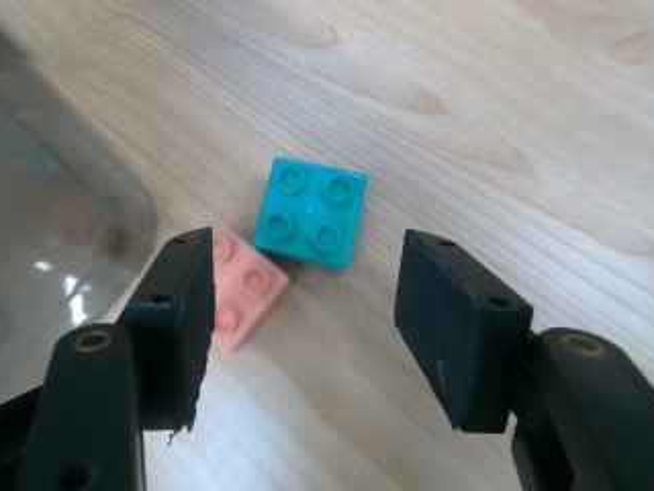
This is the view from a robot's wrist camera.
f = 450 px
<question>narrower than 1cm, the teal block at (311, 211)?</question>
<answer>No</answer>
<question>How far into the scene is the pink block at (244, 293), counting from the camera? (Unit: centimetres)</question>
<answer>It's roughly 14.2cm from the lens.</answer>
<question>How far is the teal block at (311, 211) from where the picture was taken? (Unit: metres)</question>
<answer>I'd estimate 0.145m.</answer>
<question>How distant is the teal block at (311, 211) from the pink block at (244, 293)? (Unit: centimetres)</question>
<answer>approx 3.4cm</answer>
